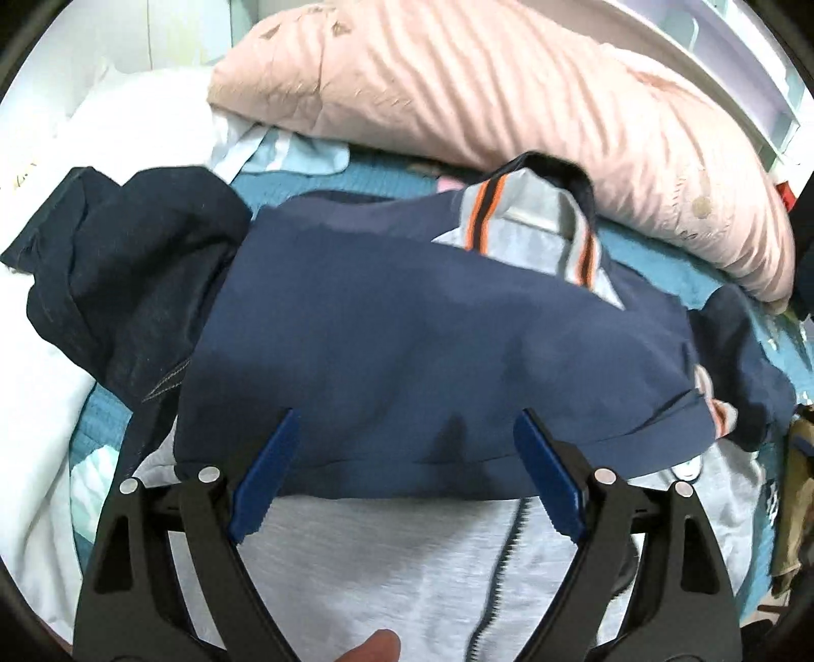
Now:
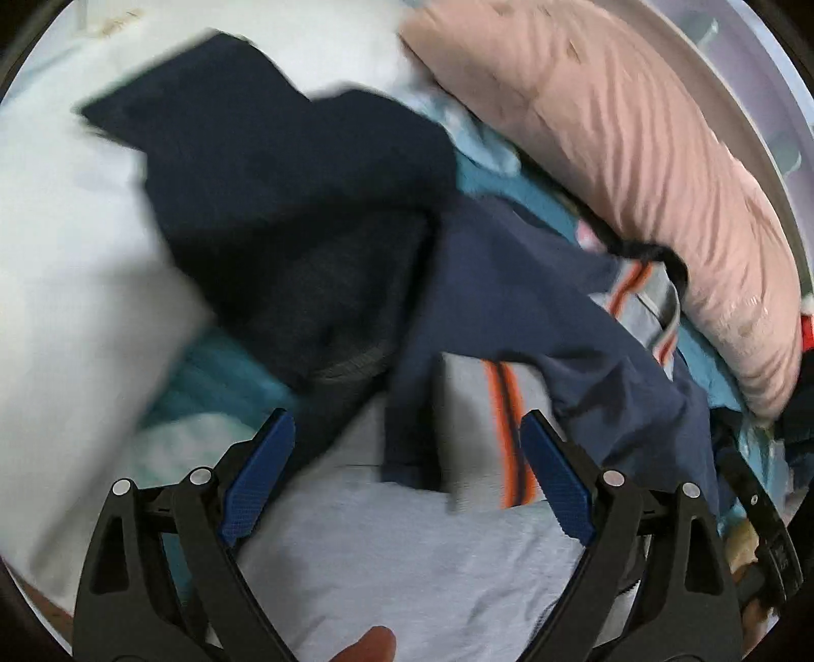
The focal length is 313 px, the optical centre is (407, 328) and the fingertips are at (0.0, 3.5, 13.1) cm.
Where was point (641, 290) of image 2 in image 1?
[505, 208]
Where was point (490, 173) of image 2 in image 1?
[323, 178]
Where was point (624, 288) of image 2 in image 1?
[480, 216]
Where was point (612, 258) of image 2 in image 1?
[455, 191]
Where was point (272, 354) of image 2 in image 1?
[123, 389]
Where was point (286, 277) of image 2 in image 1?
[125, 328]
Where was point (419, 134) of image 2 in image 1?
[175, 183]
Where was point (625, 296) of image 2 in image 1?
[487, 224]
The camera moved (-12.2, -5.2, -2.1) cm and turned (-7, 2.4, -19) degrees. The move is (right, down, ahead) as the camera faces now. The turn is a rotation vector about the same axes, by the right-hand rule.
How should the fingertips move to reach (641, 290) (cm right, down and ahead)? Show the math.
Match in image 1: (505, 208)
Lens distortion: too large to triangulate
Estimated depth: about 22.9 cm
Right of the camera: about 21.8 cm
Down from the camera: about -3.6 cm
From the fingertips = (right, down, depth) - fingertips = (21.8, -3.6, 22.9) - (0.0, 3.5, 13.1) = (21.8, -7.1, 9.8) cm
Is that point where the fingertips would close? no
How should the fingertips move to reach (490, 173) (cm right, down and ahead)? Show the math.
Match in image 1: (323, 178)
Lens distortion: too large to triangulate
Estimated depth: about 28.4 cm
Right of the camera: about 8.4 cm
Down from the camera: about -15.8 cm
From the fingertips = (right, down, depth) - fingertips = (8.4, -15.8, 28.4) - (0.0, 3.5, 13.1) = (8.4, -19.3, 15.3) cm
Is that point where the fingertips would close? no
